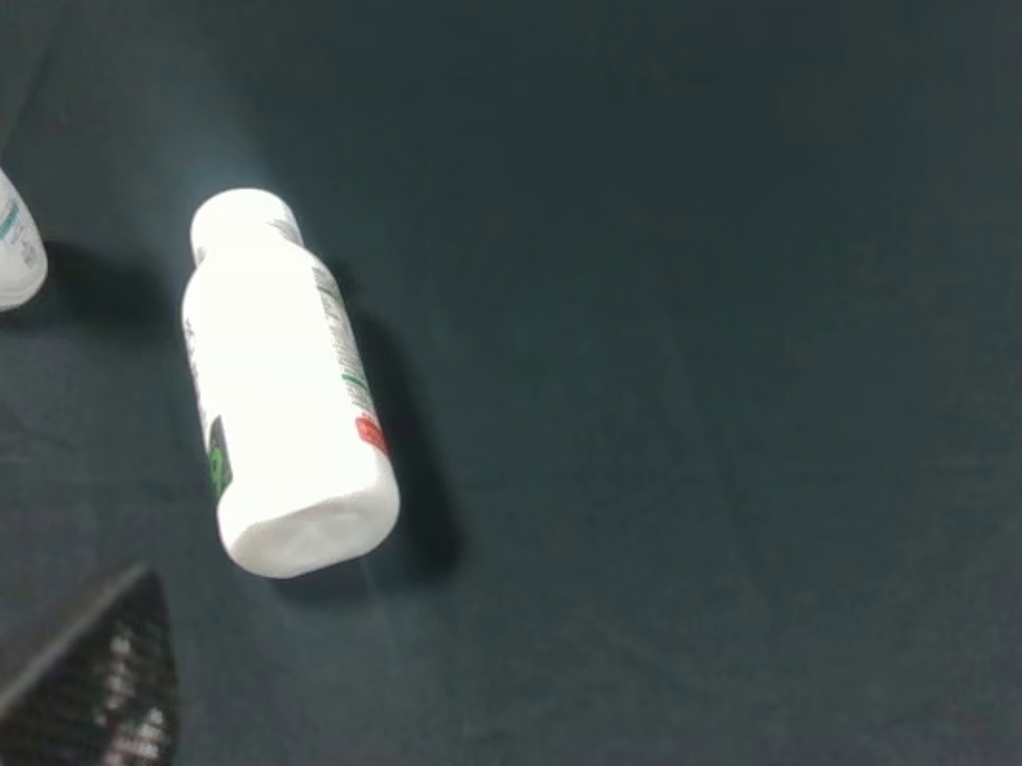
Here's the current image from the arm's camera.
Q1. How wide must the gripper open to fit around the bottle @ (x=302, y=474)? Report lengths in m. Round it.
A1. Roughly 0.05 m.

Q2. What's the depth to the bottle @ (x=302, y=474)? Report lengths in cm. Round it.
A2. Roughly 37 cm.

